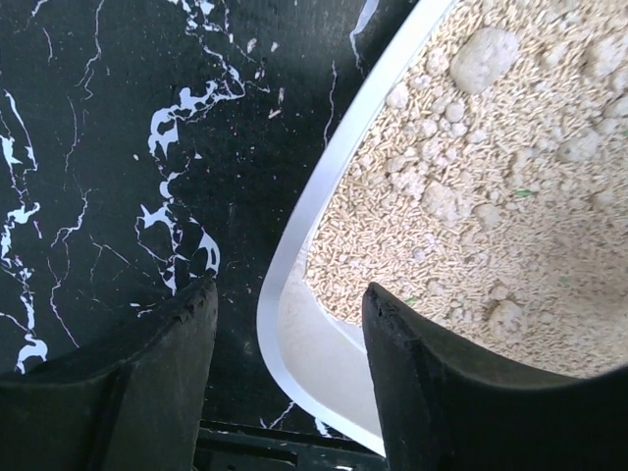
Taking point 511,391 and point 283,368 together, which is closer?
point 511,391

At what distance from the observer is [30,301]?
268mm

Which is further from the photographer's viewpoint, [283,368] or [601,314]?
[601,314]

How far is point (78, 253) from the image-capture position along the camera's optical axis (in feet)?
0.84

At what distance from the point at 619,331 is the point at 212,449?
0.947ft

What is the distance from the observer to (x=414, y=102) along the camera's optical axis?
20.6 centimetres

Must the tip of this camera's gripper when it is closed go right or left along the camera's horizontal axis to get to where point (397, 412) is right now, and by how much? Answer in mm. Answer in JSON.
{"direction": "right", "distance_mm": 29}

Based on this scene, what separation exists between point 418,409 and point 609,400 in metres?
0.05

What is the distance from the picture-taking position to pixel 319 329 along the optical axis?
23.6 cm

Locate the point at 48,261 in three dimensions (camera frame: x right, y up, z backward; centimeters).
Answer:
(-16.7, -1.6, -25.8)

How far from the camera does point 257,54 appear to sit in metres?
0.21

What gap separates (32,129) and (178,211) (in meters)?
0.09

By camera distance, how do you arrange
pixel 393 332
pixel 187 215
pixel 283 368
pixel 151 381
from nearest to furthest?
pixel 151 381 < pixel 393 332 < pixel 283 368 < pixel 187 215

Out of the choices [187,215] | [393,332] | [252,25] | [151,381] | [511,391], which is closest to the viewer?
[511,391]

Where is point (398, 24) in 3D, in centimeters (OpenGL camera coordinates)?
(4.2, 10.4, -21.0)

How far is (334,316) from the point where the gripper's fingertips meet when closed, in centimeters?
10.7

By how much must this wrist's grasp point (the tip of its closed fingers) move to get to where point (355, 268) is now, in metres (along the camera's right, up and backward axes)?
(0.032, 0.001, -0.089)

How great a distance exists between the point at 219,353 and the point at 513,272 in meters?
0.19

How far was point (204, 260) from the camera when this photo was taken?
10.13 inches

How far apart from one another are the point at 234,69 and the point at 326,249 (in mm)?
106

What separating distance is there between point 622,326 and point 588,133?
0.13 meters

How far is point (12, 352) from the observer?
0.28m

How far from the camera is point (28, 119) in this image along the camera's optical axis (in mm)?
226

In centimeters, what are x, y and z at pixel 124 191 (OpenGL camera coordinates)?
(-11.0, 2.5, -24.1)

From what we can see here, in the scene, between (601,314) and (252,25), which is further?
(601,314)

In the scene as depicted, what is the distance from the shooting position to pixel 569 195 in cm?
22.8

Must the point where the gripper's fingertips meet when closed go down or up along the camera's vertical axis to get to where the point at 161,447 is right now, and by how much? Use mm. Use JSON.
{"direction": "down", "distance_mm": 25}
